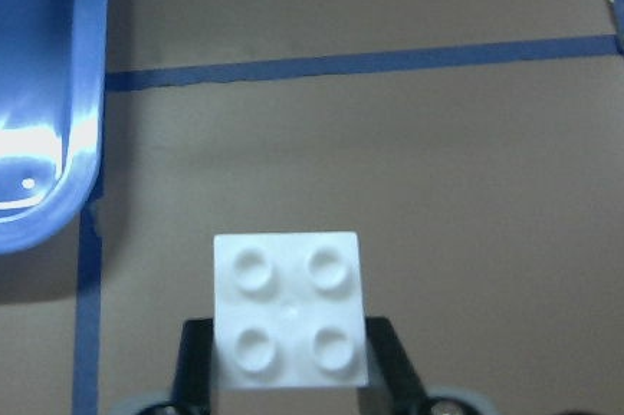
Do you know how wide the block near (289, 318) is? 32 mm
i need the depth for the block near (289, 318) 142 mm
